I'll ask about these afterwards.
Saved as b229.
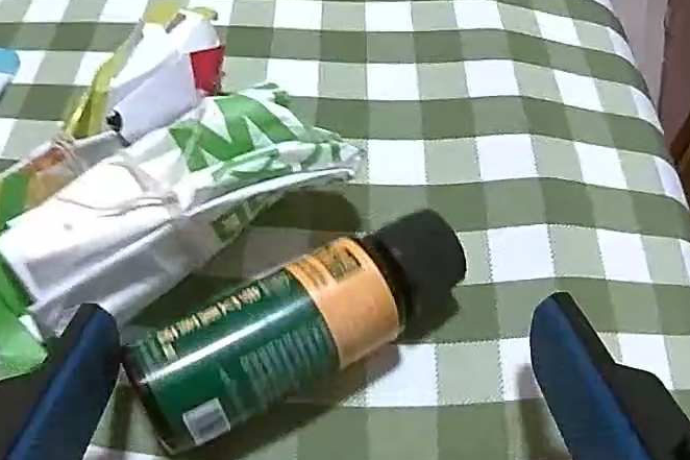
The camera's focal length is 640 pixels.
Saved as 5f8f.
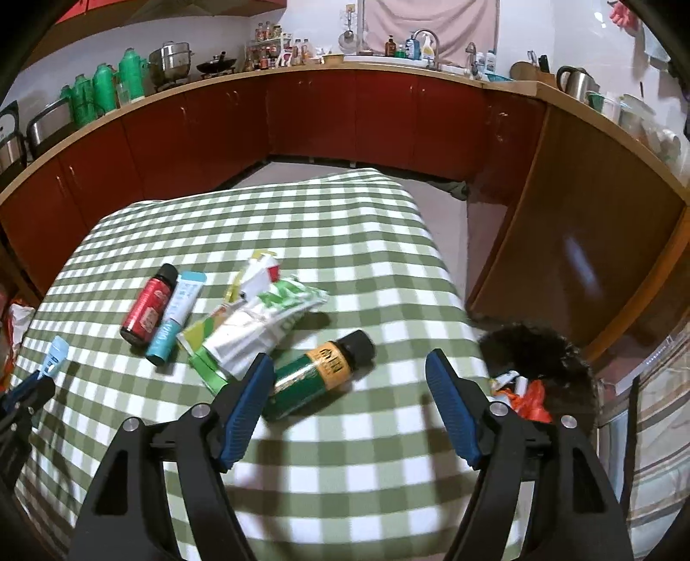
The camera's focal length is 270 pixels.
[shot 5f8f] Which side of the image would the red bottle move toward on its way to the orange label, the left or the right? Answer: Right.
